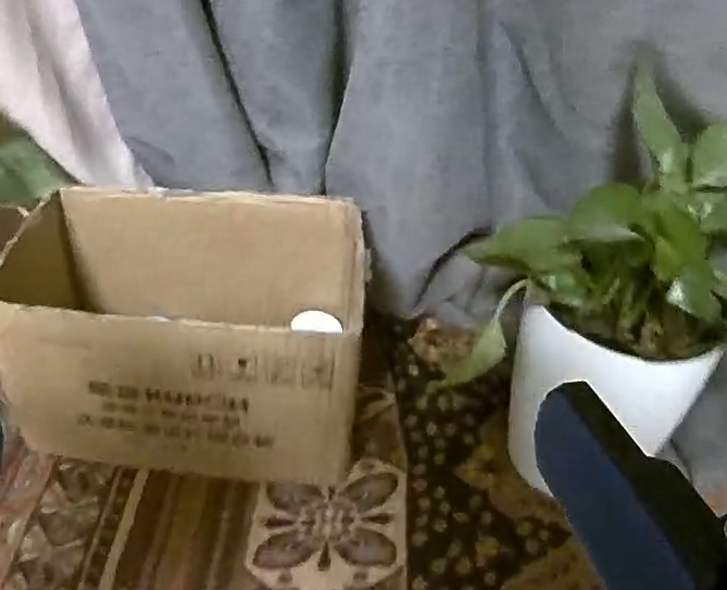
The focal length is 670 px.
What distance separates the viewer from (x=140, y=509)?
42.1 centimetres

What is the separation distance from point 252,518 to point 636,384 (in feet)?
0.838

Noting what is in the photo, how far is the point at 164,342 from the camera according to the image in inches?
14.24

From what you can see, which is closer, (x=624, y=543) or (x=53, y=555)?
(x=624, y=543)

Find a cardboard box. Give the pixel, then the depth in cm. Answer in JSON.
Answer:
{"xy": [180, 377], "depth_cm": 37.9}

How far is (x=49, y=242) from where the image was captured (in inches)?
17.86

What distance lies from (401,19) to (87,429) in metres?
0.331

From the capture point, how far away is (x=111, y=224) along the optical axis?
1.577ft

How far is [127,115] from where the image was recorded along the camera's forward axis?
0.546m

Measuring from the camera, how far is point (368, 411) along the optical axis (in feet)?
1.691

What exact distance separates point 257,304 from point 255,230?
69mm

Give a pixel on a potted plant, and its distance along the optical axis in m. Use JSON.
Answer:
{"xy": [626, 312], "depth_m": 0.403}

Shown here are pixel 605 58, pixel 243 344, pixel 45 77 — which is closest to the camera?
pixel 243 344

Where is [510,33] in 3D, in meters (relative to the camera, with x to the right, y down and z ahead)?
(0.116, -0.194, 0.474)

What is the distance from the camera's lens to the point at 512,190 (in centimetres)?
55.8

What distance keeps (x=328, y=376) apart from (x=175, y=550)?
0.157 m

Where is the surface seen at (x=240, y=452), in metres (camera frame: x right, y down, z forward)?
(-0.077, 0.104, 0.424)

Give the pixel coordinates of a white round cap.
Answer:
[316,319]

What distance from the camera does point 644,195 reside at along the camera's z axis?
343 mm

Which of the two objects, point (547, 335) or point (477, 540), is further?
point (477, 540)
